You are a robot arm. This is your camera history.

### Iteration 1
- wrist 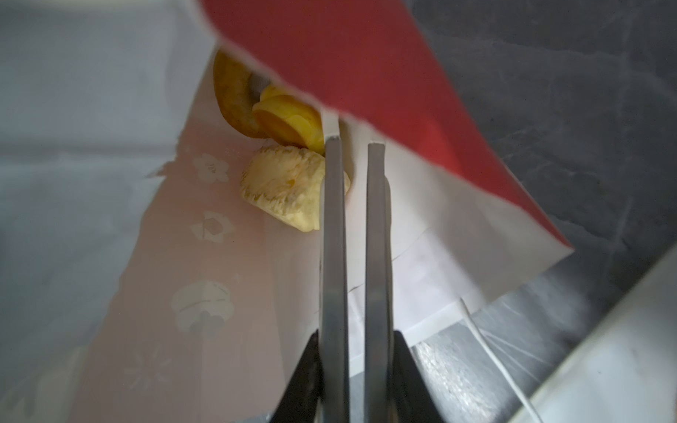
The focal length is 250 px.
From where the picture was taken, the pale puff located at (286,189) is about 19.5 cm away.

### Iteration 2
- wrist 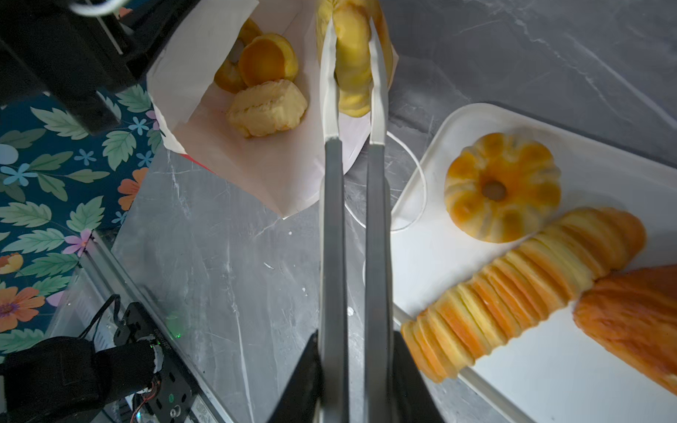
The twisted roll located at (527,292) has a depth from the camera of 18.5 cm.
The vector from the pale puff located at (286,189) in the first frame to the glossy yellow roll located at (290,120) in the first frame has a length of 4.9 cm.
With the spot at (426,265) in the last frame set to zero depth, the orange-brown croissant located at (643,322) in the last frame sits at -9.4 cm.
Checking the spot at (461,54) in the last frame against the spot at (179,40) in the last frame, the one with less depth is the spot at (179,40) in the last frame.
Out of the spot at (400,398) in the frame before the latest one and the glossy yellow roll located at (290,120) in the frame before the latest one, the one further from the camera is the glossy yellow roll located at (290,120) in the frame before the latest one.
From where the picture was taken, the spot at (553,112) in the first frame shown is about 12.8 cm away.
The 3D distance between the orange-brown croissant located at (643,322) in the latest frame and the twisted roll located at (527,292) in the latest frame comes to 6.6 cm.
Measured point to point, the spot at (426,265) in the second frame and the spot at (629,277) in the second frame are 14.4 cm apart.
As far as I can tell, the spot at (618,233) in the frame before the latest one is 11.0 cm from the camera.
